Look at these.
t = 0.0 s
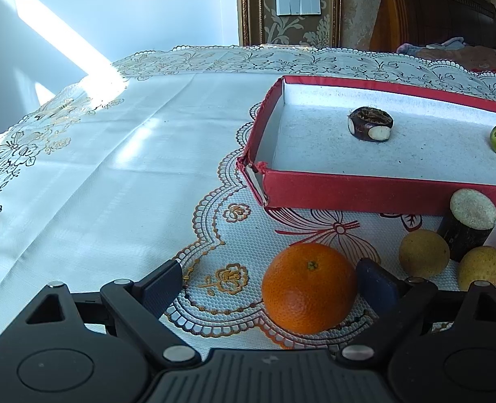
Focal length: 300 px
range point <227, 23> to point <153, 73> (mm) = 411
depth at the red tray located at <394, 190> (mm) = 167
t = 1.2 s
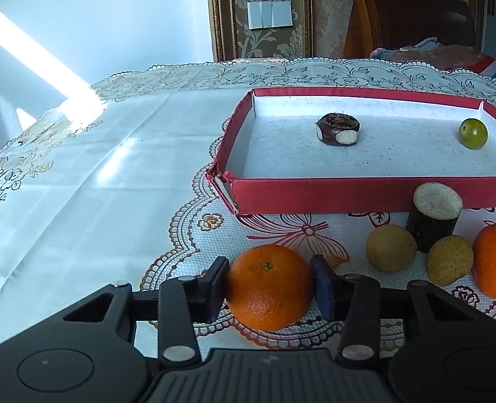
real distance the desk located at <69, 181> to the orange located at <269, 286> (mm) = 245
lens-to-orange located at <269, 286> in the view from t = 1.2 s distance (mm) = 123
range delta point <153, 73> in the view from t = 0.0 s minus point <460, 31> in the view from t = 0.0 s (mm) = -731
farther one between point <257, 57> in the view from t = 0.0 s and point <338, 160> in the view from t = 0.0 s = point <257, 57> in the view from t = 0.0 s
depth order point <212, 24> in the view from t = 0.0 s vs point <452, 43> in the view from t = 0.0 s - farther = point <452, 43> in the view from t = 0.0 s
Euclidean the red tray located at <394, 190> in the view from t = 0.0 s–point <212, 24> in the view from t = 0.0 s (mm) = 786
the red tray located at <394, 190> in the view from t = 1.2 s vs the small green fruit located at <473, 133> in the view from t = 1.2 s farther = small green fruit
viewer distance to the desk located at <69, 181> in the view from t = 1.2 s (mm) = 270
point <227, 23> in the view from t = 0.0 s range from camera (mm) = 757
